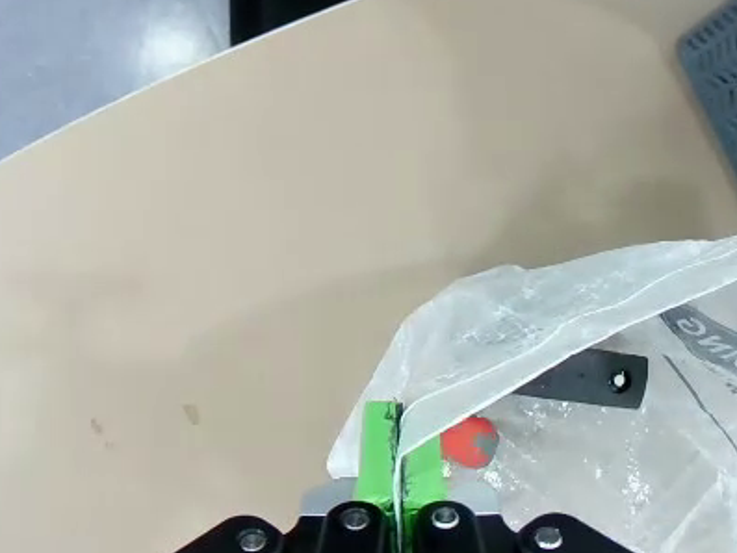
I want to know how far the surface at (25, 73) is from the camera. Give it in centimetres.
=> 73.6 centimetres.
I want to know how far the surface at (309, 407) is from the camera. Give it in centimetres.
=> 38.7 centimetres.
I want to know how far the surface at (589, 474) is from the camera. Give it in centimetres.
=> 37.7 centimetres.
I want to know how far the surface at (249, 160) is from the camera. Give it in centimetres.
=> 37.6 centimetres.
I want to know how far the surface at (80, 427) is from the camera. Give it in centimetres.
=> 36.2 centimetres.
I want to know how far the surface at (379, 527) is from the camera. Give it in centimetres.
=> 10.2 centimetres.
